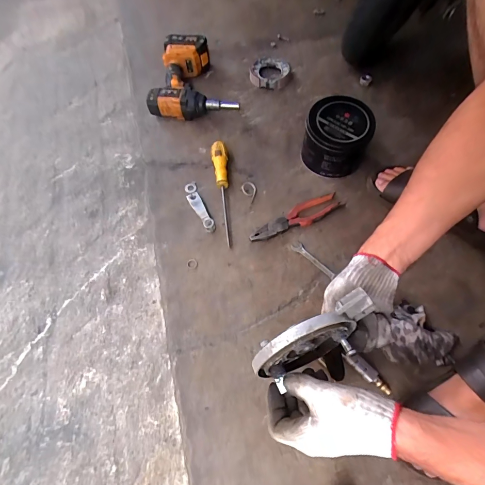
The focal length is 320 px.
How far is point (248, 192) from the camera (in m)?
0.622
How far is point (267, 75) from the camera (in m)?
0.799
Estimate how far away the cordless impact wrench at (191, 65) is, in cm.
77.6
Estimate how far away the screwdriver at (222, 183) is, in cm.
62.2
